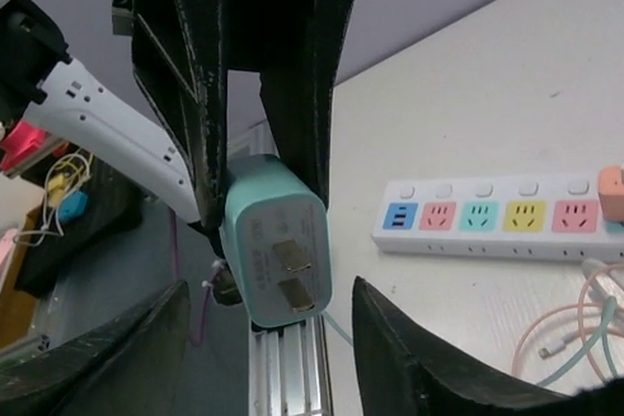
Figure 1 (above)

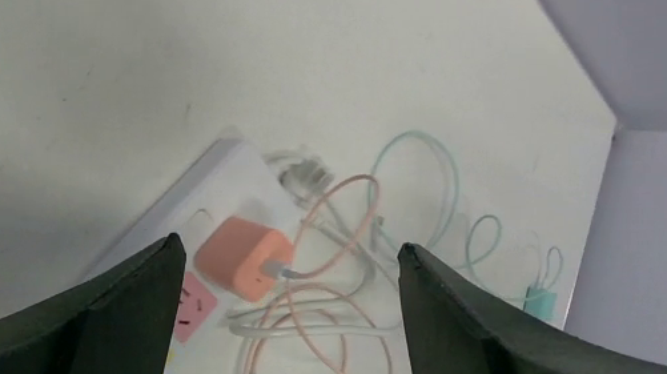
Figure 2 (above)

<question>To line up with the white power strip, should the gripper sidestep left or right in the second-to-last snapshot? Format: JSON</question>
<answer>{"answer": "right"}</answer>
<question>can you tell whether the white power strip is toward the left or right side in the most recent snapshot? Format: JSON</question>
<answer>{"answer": "left"}</answer>
